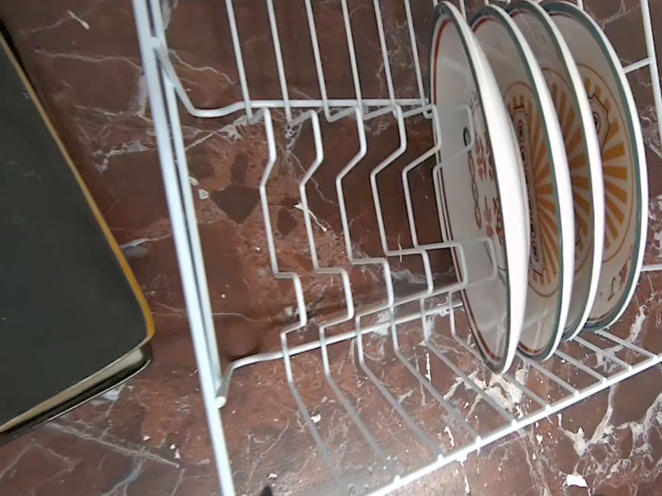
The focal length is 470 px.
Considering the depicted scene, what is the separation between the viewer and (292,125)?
33.9 cm

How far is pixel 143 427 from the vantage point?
30.7 cm

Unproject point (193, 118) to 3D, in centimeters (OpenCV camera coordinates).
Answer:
(-8.3, -7.7, 32.5)

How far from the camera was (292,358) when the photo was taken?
1.092ft

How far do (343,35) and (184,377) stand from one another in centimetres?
24.8

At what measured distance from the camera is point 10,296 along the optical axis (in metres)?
0.26

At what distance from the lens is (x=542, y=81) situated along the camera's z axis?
193 mm

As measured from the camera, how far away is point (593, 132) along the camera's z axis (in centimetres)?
19.5

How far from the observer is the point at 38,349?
0.841ft

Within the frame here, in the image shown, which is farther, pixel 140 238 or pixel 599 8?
pixel 599 8

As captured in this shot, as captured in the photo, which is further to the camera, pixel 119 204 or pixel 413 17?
pixel 413 17

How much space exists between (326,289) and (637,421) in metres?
0.35

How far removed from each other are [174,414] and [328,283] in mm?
121

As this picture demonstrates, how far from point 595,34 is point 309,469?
30.6cm

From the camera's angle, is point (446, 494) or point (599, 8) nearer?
point (446, 494)

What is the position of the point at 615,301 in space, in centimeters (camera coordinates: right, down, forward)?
(15.0, 2.7, 22.4)

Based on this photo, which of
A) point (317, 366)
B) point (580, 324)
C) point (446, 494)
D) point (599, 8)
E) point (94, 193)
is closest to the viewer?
point (580, 324)

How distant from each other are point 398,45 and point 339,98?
0.07 metres

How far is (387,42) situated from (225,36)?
0.12 m

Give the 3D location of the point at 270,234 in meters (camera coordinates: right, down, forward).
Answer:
(-0.037, -0.009, 0.332)

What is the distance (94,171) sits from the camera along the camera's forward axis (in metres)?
0.31

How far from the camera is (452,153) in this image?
1.095 ft

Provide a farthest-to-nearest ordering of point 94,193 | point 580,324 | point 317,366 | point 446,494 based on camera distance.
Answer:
1. point 446,494
2. point 317,366
3. point 94,193
4. point 580,324
